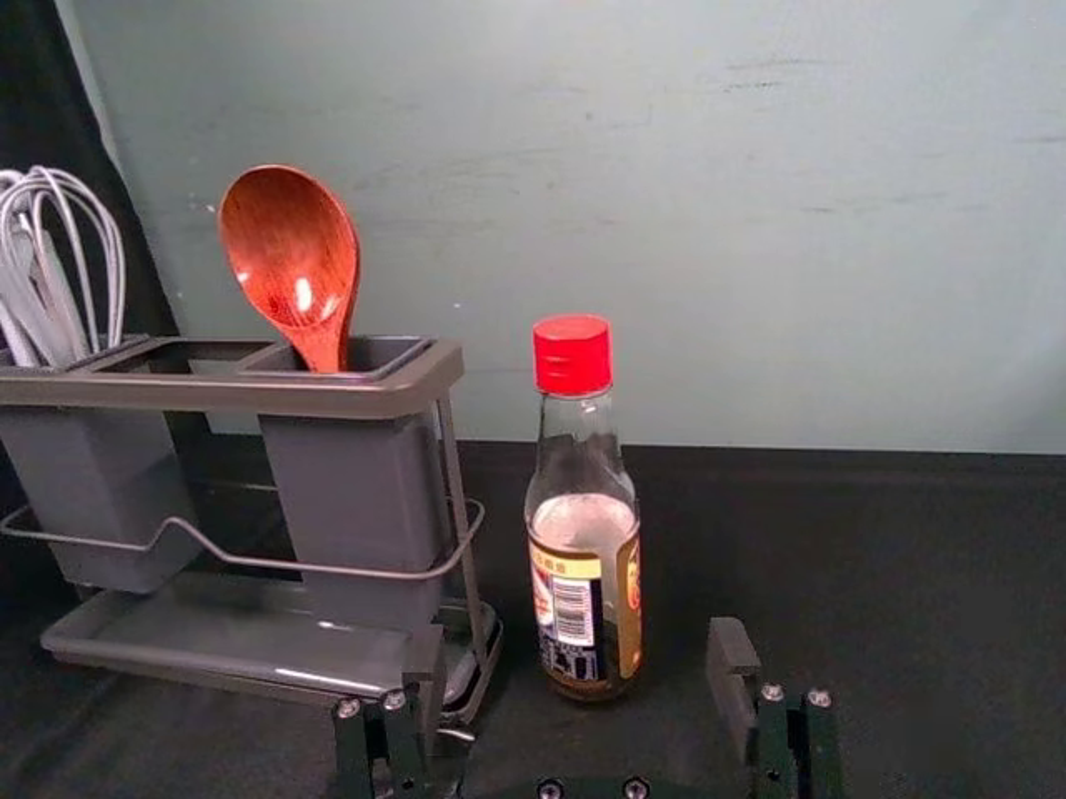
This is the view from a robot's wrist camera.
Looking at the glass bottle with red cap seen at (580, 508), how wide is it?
~45 mm.
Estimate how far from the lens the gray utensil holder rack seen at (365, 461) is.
~248 mm.
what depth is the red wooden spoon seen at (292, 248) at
~279 mm.
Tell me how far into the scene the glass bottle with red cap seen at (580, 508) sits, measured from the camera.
~256 mm.
